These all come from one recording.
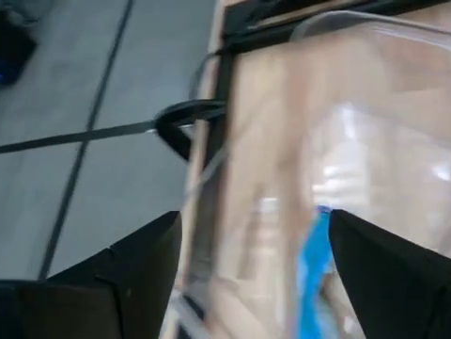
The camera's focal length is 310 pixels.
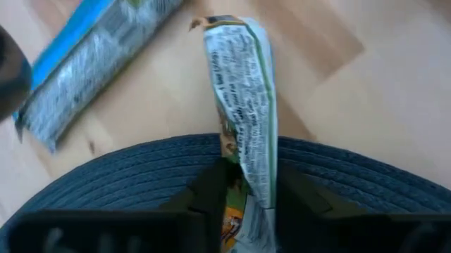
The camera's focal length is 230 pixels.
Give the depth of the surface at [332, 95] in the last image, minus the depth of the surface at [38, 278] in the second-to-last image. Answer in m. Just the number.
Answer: -1.4
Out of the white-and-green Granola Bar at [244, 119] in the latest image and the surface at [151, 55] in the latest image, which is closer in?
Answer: white-and-green Granola Bar at [244, 119] in the latest image
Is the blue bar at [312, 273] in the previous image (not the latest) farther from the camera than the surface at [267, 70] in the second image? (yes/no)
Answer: Yes
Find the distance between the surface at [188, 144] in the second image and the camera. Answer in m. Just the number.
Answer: 0.1
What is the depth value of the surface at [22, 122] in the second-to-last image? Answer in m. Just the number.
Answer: 2.2
